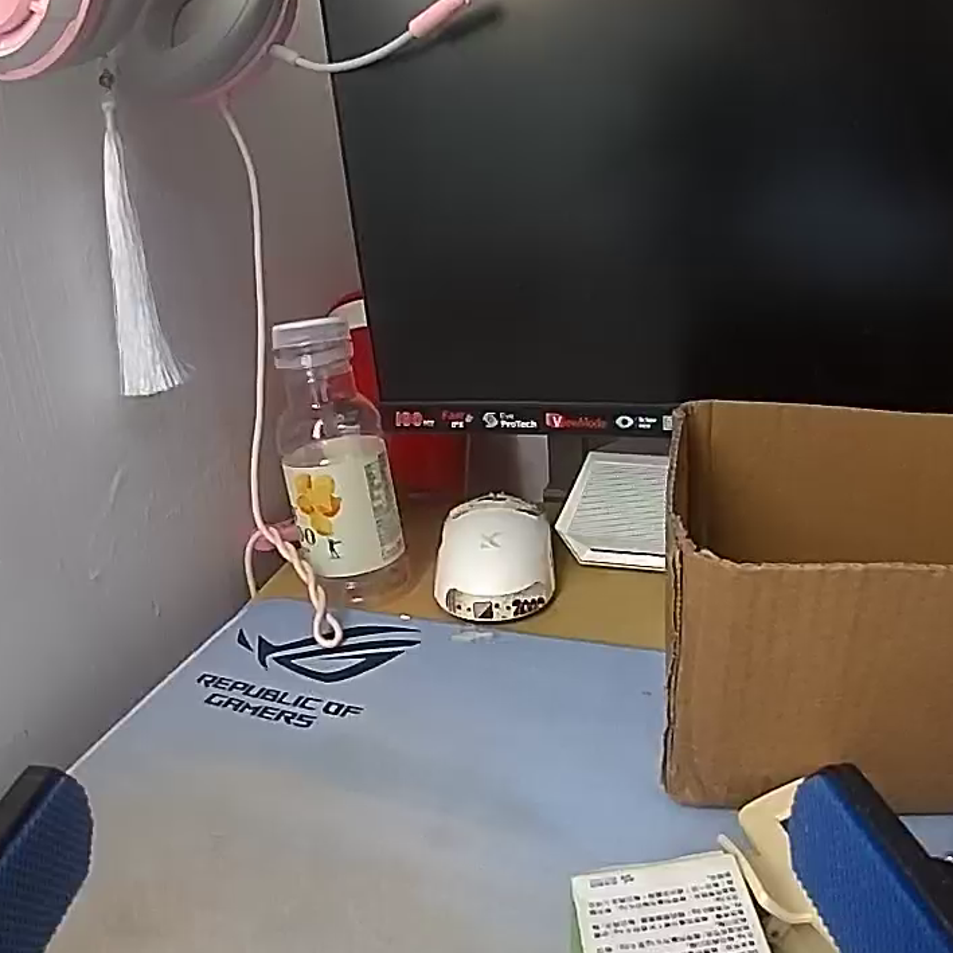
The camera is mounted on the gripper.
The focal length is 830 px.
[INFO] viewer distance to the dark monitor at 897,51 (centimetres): 26.3
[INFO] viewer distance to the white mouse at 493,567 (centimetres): 42.1
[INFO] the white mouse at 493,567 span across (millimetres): 60
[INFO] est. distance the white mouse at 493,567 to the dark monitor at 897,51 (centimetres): 31.4
